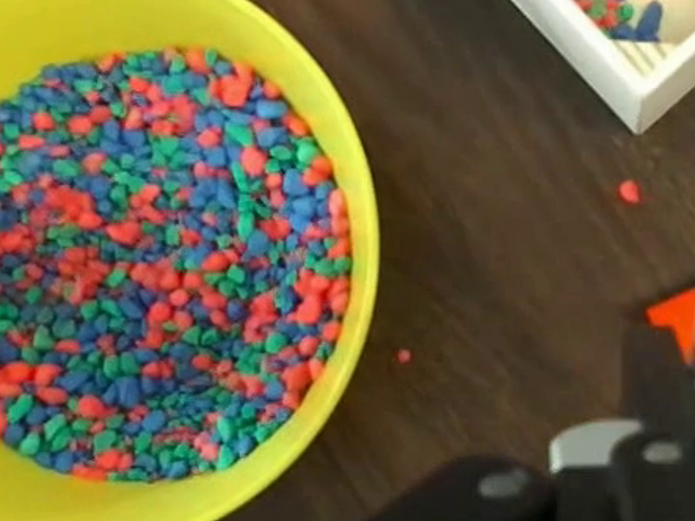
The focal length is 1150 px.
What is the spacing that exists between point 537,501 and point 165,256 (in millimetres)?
296

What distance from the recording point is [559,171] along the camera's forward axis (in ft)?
1.278

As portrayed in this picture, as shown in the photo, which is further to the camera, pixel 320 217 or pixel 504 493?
pixel 320 217

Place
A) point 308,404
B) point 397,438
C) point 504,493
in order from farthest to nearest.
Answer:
point 397,438, point 308,404, point 504,493

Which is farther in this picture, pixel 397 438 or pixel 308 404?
pixel 397 438

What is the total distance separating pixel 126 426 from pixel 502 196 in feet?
0.480

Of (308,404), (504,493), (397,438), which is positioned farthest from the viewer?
(397,438)

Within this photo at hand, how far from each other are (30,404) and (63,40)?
12.0 cm

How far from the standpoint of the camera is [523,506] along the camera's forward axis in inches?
4.57

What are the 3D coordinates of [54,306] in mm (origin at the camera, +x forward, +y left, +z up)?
(404, 96, -16)

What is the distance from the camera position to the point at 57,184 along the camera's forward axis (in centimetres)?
40.8

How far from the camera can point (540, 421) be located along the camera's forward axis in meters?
0.383

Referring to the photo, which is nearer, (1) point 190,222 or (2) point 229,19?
(2) point 229,19

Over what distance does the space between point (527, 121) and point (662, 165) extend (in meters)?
0.049

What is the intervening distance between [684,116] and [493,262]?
83 mm

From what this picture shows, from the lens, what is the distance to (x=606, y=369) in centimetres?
38.0

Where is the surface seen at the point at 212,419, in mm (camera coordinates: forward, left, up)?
(381, 42, -51)

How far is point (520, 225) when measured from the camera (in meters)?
0.391

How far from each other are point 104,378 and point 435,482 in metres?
0.286

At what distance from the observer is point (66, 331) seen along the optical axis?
402mm

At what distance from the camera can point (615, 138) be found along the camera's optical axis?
15.20 inches

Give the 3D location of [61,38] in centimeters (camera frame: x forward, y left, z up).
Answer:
(39.1, 9.1, 7.2)

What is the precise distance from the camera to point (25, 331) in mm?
403
